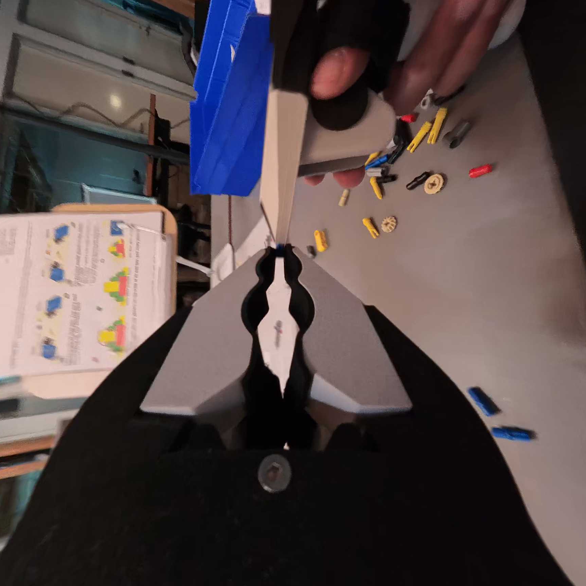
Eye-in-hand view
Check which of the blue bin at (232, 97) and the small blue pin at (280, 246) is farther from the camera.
The blue bin
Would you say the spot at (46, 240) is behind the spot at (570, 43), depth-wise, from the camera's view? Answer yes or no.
Yes
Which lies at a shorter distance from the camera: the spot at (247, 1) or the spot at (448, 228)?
The spot at (448, 228)
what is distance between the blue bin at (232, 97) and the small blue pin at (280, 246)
10.4 in
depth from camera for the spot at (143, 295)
18.5 in
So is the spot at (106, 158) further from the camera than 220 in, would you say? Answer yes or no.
No
